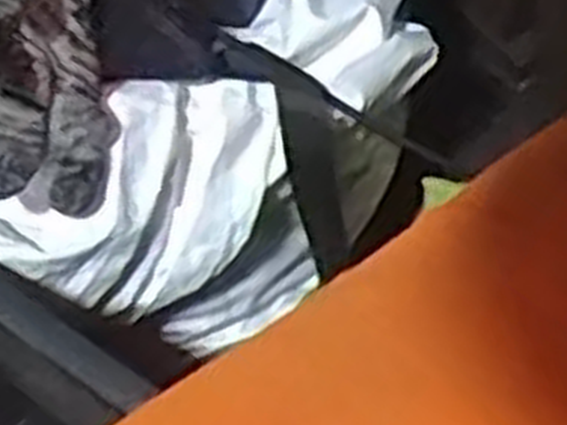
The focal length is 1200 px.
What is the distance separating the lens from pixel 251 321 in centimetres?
70.5

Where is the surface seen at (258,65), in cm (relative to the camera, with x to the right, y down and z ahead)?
(-1.3, -7.9, 65.1)

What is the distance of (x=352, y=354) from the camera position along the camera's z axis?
353mm

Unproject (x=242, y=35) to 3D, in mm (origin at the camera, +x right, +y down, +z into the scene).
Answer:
(-23, -101, 690)

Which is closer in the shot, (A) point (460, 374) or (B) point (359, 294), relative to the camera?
(A) point (460, 374)

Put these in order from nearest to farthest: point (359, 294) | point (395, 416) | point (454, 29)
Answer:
1. point (395, 416)
2. point (359, 294)
3. point (454, 29)

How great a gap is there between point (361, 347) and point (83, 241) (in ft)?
0.85

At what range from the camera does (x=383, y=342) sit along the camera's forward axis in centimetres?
35.3

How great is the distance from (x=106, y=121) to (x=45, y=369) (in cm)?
16.1

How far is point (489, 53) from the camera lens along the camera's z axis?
89.7 centimetres

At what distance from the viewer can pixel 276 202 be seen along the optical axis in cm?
65.4

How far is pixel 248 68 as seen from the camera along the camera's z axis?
0.65 meters

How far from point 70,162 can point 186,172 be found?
0.231ft

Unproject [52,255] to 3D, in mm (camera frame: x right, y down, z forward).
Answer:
(-110, 21, 577)

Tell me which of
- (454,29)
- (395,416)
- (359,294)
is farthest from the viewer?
(454,29)

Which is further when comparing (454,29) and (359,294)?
(454,29)

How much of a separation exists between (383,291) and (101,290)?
260 mm

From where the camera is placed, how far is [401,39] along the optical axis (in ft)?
2.30

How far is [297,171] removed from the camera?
65.6cm

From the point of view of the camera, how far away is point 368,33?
69.4cm

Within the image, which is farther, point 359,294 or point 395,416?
point 359,294

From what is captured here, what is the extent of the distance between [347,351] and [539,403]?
0.190 ft
